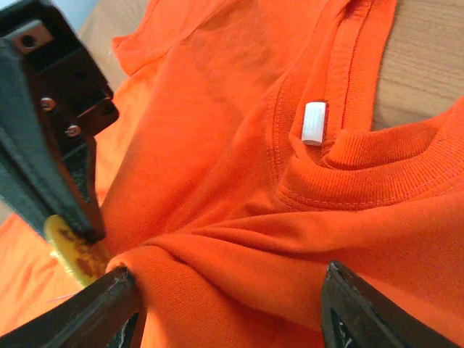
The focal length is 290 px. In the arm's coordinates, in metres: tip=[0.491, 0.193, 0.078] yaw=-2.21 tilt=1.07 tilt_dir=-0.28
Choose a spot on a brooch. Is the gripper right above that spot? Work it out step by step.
Brooch: pixel (72, 254)
Going straight down, the gripper lands at: (241, 270)
Error right in the picture ~ -0.042 m
Error up in the picture ~ 0.004 m
Picture right, in the arm's axes = (cos(yaw), sin(yaw)) = (cos(-2.21), sin(-2.21)) = (-0.597, -0.803)
Picture up, in the arm's axes = (-sin(yaw), cos(yaw)) = (0.803, -0.597)
Move = error right * picture right + error up * picture up = -0.042 * (-0.597, -0.803) + 0.004 * (0.803, -0.597) = (0.028, 0.031) m
Target = tip + move = (0.491, 0.193) + (0.028, 0.031) = (0.519, 0.224) m
Distance to move = sqrt(0.028**2 + 0.031**2) = 0.042 m
Lined up (within 0.02 m)? 0.042 >= 0.02, so no
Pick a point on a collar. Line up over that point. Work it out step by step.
Collar: pixel (363, 160)
Going straight down, the gripper lands at: (241, 270)
Error right in the picture ~ 0.041 m
Error up in the picture ~ 0.053 m
Picture right, in the arm's axes = (cos(yaw), sin(yaw)) = (cos(-2.21), sin(-2.21)) = (-0.597, -0.803)
Picture up, in the arm's axes = (-sin(yaw), cos(yaw)) = (0.803, -0.597)
Move = error right * picture right + error up * picture up = 0.041 * (-0.597, -0.803) + 0.053 * (0.803, -0.597) = (0.018, -0.065) m
Target = tip + move = (0.491, 0.193) + (0.018, -0.065) = (0.509, 0.128) m
Distance to move = sqrt(0.018**2 + (-0.065)**2) = 0.067 m
Lined up to begin with (within 0.02 m)? 0.067 >= 0.02, so no
